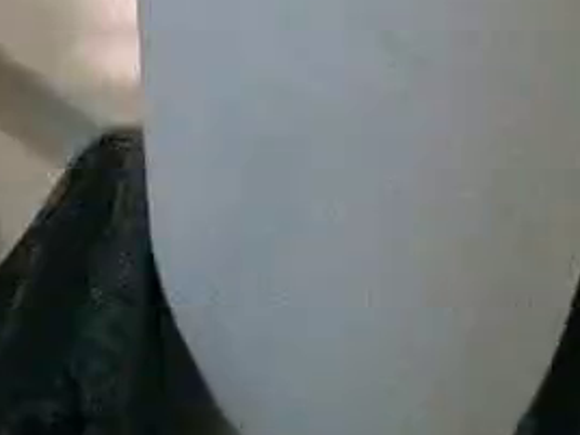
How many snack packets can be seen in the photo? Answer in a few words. None are visible.
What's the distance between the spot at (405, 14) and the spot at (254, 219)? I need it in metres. 0.019
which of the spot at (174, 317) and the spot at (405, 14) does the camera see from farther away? spot at (174, 317)
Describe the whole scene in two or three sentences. A smooth, pale grey-white object with a curved outline fills most of the view. Dark material shows on both sides of its lower part, and a blurry beige background is visible at the upper left.
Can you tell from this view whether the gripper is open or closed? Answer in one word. No
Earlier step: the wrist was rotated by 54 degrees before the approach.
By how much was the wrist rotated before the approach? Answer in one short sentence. The wrist was rotated by 54 degrees.
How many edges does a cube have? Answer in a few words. Twelve edges
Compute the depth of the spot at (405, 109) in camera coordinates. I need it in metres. 0.054
